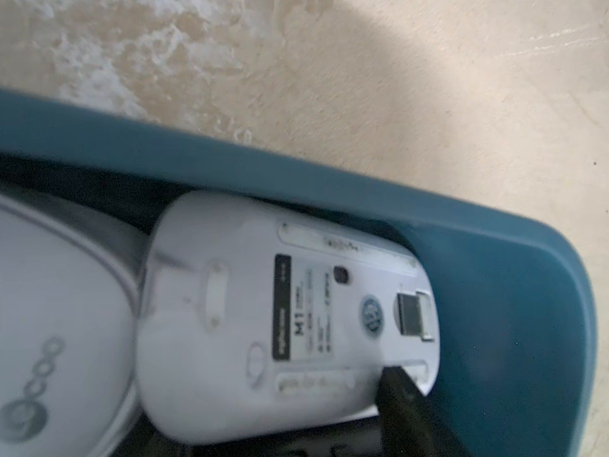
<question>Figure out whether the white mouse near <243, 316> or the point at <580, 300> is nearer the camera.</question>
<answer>Closer: the white mouse near <243, 316></answer>
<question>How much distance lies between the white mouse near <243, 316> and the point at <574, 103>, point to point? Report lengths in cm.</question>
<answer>Somewhere around 21.3 centimeters.</answer>
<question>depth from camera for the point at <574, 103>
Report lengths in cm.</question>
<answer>The camera is 18.5 centimeters from the point at <574, 103>.</answer>
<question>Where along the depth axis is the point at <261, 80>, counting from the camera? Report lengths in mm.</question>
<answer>Around 102 millimeters.</answer>
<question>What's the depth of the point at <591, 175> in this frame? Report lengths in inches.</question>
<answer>The camera is 8.2 inches from the point at <591, 175>.</answer>
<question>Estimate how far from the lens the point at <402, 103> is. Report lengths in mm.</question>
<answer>The camera is 129 millimeters from the point at <402, 103>.</answer>
